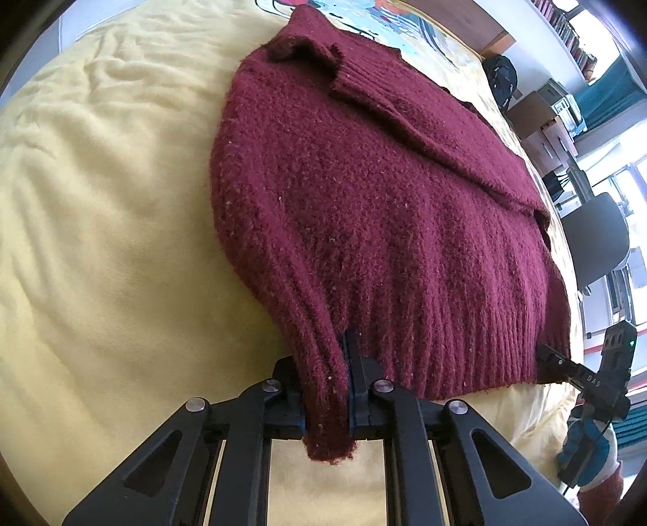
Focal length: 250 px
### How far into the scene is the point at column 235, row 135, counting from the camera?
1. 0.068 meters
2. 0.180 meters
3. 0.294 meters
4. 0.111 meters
4

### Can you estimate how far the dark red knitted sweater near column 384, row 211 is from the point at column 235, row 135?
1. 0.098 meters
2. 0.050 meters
1

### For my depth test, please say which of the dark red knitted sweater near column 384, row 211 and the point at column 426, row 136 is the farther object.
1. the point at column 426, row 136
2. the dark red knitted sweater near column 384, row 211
1

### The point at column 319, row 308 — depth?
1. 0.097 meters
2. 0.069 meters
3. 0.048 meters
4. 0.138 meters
1

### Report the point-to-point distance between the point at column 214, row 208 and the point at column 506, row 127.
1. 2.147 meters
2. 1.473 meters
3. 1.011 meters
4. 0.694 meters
3

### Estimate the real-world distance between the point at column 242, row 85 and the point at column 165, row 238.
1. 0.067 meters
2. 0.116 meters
2

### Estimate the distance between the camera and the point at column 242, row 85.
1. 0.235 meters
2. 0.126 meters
2

